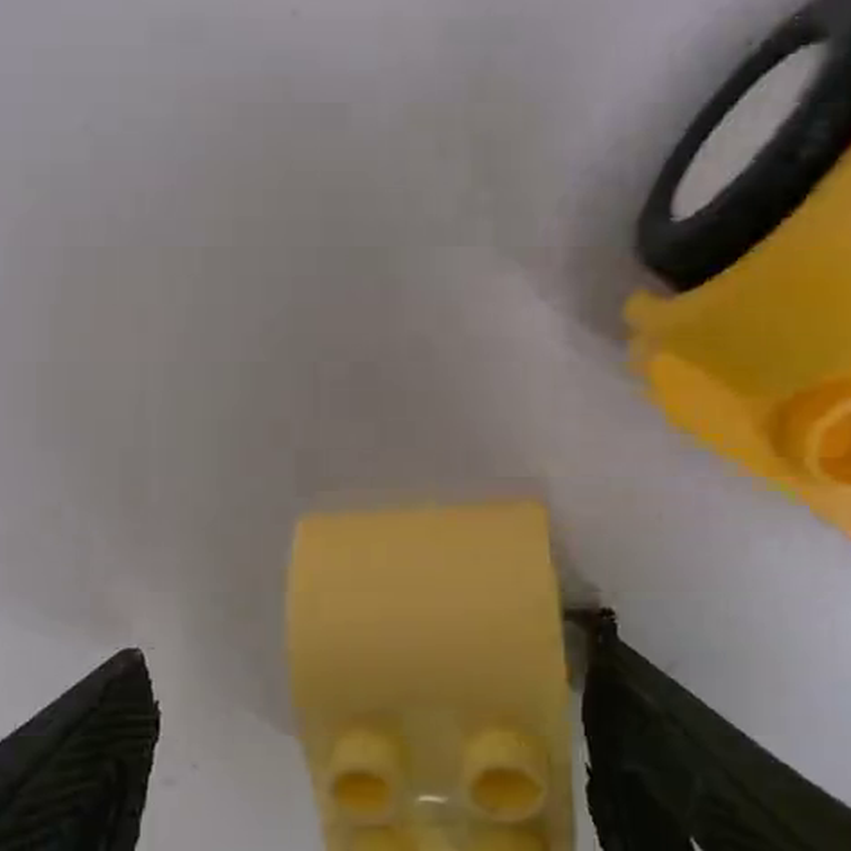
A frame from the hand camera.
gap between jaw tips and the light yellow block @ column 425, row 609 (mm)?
about 27 mm
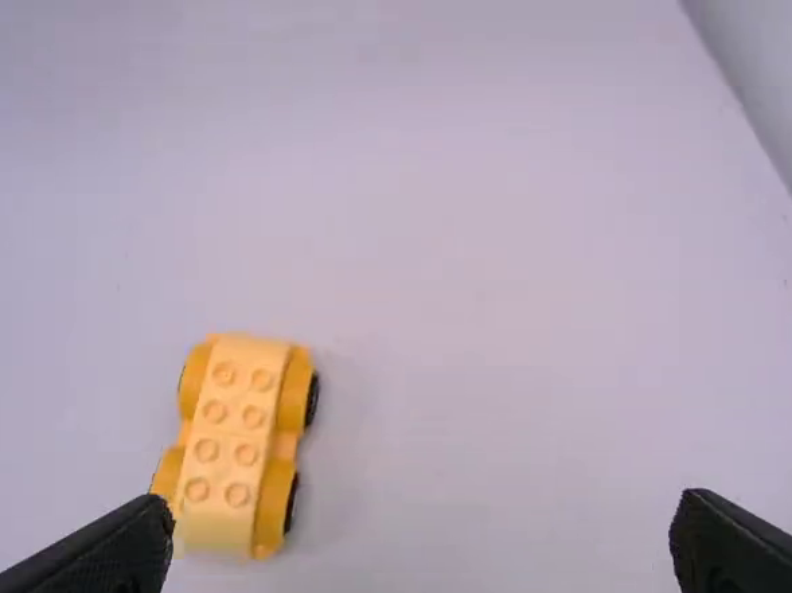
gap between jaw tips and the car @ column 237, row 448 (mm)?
about 142 mm
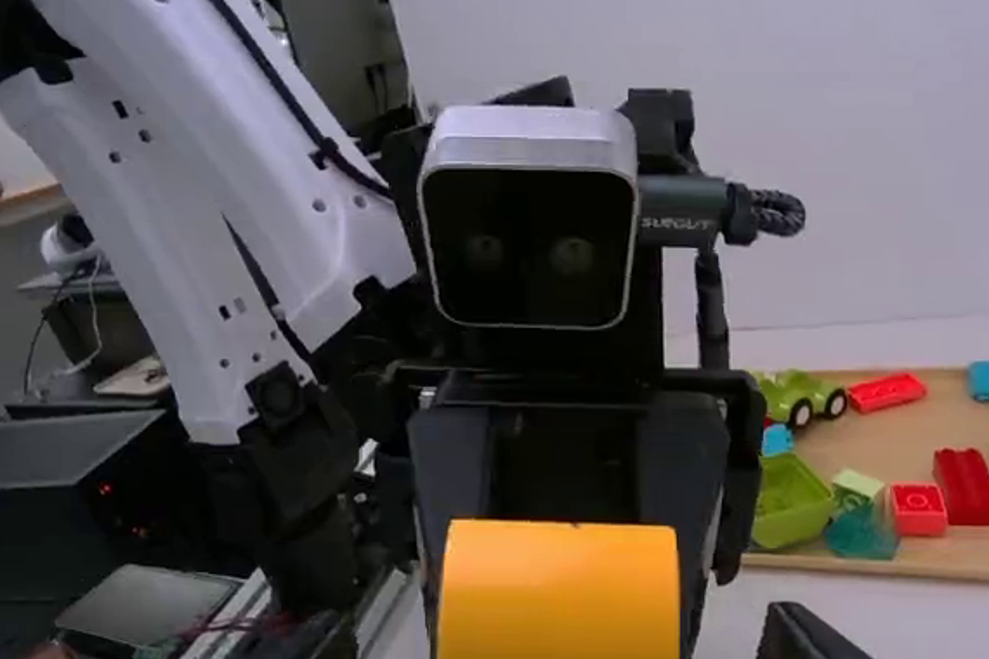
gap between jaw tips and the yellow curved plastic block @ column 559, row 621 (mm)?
about 11 mm
